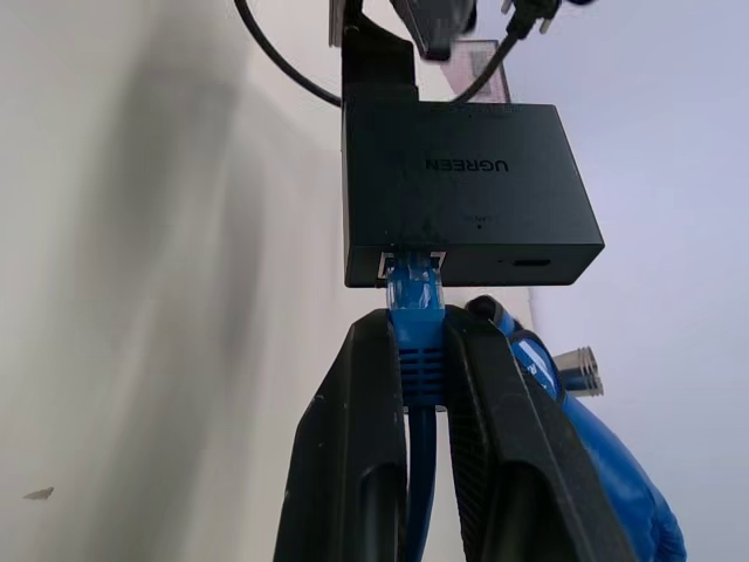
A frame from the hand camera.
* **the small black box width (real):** 61 millimeters.
